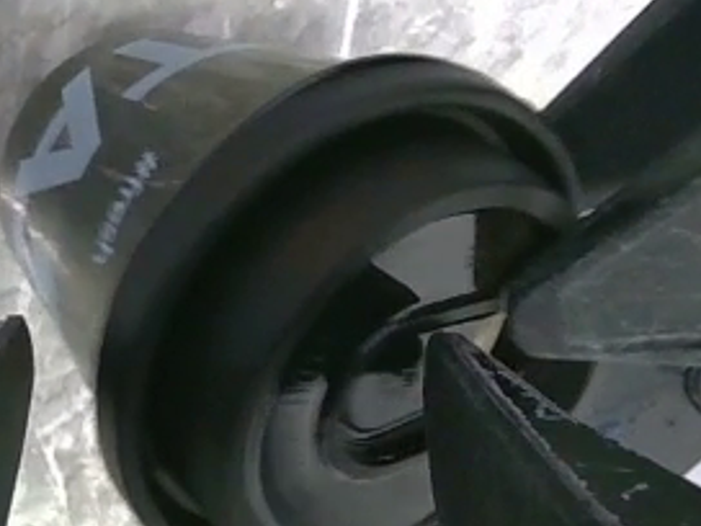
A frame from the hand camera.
Estimate depth: the point at x=295, y=37. ~25.1 centimetres
How far away from the viewer does the point at x=485, y=47 sit? ~29.6 centimetres
What's the depth to the point at x=176, y=429? ~14.0 centimetres
Find the depth of the point at x=524, y=125. ~15.3 centimetres
